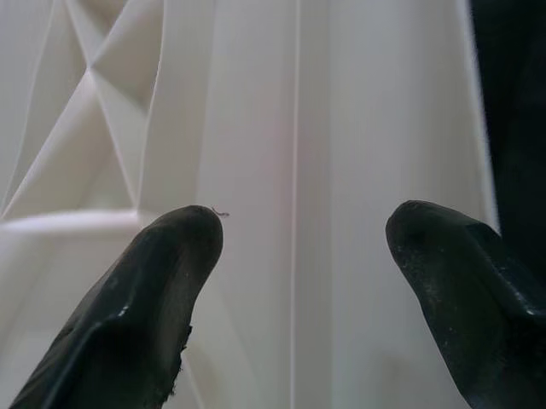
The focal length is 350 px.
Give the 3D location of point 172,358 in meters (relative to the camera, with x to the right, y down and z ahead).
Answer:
(-0.021, 0.031, 0.069)

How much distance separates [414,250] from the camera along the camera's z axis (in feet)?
0.282

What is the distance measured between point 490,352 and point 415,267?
0.027 meters

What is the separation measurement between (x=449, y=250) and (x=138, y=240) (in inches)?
2.54

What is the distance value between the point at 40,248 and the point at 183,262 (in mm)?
142

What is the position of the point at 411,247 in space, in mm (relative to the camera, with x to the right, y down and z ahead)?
(34, 11, 86)

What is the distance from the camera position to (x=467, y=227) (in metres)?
0.071

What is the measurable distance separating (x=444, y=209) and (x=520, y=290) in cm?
2.9

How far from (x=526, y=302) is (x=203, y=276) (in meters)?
0.070

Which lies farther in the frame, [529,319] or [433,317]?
[433,317]

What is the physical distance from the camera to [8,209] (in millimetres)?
183

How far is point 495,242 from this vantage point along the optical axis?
6.7 centimetres

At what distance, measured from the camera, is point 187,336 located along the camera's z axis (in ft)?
0.263

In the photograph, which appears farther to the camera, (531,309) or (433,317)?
(433,317)

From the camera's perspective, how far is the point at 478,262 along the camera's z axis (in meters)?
0.065

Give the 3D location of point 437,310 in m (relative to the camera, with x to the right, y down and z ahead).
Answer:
(0.036, 0.024, 0.077)

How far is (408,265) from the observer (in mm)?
90

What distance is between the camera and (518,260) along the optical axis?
6.3 centimetres

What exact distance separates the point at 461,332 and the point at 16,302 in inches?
8.05

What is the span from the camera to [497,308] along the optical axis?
0.059 metres
